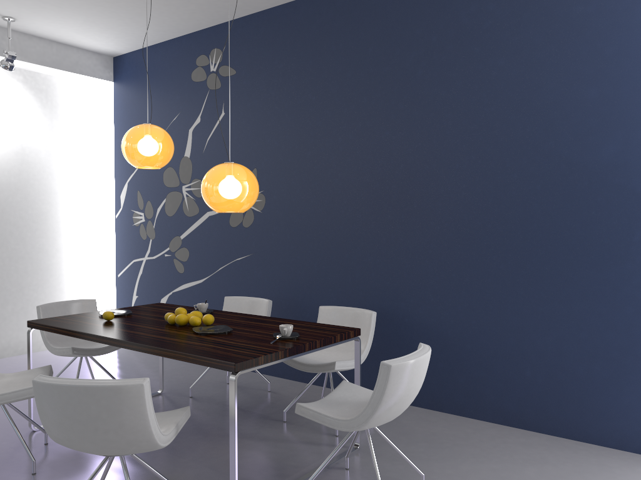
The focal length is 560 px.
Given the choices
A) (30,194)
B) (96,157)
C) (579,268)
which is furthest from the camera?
(96,157)

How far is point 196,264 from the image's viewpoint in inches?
234

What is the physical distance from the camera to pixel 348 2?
471 centimetres

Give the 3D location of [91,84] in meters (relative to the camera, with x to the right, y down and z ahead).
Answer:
(-2.83, -1.93, 6.85)

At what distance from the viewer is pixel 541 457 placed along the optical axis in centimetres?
345

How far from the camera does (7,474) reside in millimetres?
3231

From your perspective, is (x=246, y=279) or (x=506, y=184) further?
(x=246, y=279)

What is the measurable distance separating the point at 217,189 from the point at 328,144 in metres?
1.80

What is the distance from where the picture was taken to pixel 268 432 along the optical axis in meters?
3.88

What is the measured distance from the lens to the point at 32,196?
20.6 feet

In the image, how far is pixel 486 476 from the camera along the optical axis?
10.5 ft

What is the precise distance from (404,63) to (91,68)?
13.2 ft

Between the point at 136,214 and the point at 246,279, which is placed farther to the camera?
the point at 136,214

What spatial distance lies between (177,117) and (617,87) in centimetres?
430

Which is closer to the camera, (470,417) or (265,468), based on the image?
(265,468)

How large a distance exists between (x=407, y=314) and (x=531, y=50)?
2.14 m

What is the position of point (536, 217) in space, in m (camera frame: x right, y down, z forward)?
(1.49, -0.15, 3.83)

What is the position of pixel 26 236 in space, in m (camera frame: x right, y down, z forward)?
(-3.31, -0.04, 6.25)

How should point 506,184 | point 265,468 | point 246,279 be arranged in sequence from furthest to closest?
point 246,279, point 506,184, point 265,468

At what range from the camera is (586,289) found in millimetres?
3650

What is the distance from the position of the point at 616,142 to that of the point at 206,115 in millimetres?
3876

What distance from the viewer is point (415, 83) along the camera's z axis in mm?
4354

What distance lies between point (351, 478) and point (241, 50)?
4.08 metres
